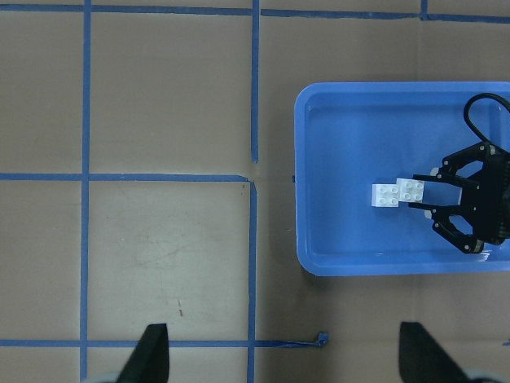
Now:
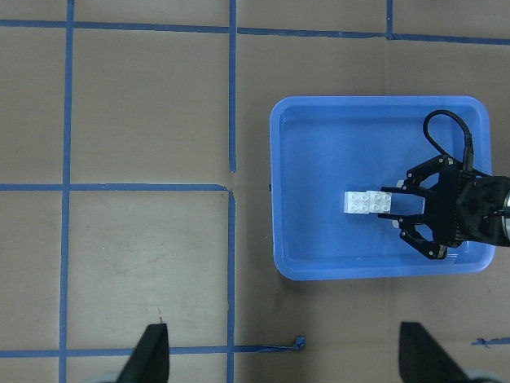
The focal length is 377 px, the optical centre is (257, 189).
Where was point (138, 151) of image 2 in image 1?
[157, 140]
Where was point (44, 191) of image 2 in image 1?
[63, 181]
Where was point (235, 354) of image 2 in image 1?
[256, 348]
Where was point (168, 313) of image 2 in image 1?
[188, 306]
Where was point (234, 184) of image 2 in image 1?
[256, 175]
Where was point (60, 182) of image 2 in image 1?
[80, 171]
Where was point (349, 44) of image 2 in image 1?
[380, 26]
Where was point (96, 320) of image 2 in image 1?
[116, 312]
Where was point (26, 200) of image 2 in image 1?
[46, 189]
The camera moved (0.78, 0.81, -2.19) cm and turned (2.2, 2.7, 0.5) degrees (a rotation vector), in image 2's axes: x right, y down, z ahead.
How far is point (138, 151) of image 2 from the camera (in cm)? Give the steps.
Match in image 1: (157, 140)
Lens distortion: small
Without the rotation = (157, 140) rotated by (-2.2, -2.7, -0.5) degrees = (138, 155)
Disparity in y = 155 - 151 = 4 px, too small to triangulate
Depth by eye: about 55.8 cm
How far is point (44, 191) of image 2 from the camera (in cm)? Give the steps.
Match in image 1: (63, 181)
Lens distortion: small
Without the rotation = (63, 181) rotated by (-2.2, -2.7, -0.5) degrees = (40, 197)
Disparity in y = 197 - 191 = 6 px, too small to triangulate
Depth by eye: about 54.6 cm
